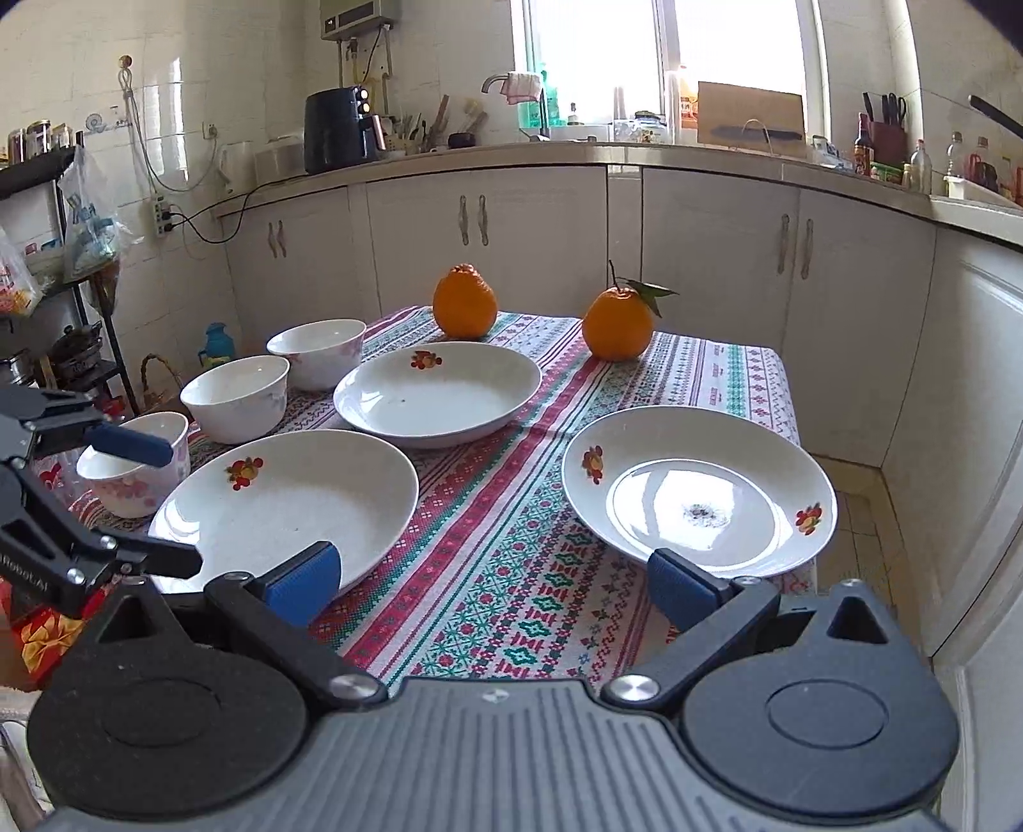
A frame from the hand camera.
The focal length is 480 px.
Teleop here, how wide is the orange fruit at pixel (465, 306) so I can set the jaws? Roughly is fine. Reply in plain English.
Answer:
In reality, the orange fruit at pixel (465, 306) is 3 in wide.
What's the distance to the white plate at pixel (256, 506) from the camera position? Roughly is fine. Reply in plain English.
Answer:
The distance from the camera to the white plate at pixel (256, 506) comes out to 12 in.
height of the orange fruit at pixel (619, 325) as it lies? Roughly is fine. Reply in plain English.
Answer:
The orange fruit at pixel (619, 325) rises 3 in from the table.
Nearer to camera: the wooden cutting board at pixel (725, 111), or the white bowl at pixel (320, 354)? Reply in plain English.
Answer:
Between the wooden cutting board at pixel (725, 111) and the white bowl at pixel (320, 354), the one that comes first in depth is the white bowl.
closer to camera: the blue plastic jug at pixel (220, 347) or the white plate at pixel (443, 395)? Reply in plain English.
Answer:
Measured from the camera, the closer of the blue plastic jug at pixel (220, 347) and the white plate at pixel (443, 395) is the white plate.
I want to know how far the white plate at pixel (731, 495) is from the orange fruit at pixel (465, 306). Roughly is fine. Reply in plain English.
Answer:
The white plate at pixel (731, 495) and the orange fruit at pixel (465, 306) are 15 in apart.
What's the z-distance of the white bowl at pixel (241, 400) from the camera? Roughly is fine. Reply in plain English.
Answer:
The camera depth at the white bowl at pixel (241, 400) is 14 in.
